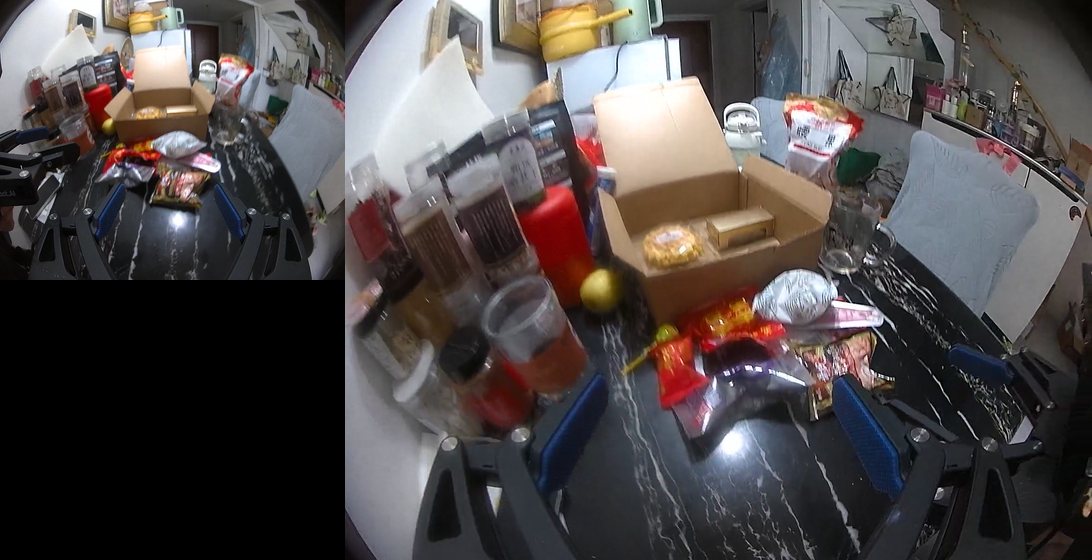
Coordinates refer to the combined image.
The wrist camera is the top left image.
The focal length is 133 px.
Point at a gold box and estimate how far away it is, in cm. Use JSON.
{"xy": [182, 109], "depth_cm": 42.4}
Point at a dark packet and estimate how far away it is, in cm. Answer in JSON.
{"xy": [181, 187], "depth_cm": 21.5}
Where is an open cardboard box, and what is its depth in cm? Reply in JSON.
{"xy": [161, 127], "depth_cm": 31.2}
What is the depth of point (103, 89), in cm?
35.8
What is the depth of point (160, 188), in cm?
22.5
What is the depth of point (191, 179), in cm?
22.4
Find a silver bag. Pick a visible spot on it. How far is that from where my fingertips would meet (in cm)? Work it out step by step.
Where the fingertips would meet: at (171, 183), depth ≈ 12.9 cm
Silver bag: at (178, 144), depth ≈ 25.2 cm
Forward = object depth - fingertip depth = 25.2 - 12.9 = 12.3 cm
Right of the fingertips ≈ 1.5 cm
Down from the fingertips ≈ -4.1 cm
Distance = √(forward² + right² + down²) = √(12.3² + 1.5² + (-4.1)²) = 13.1 cm
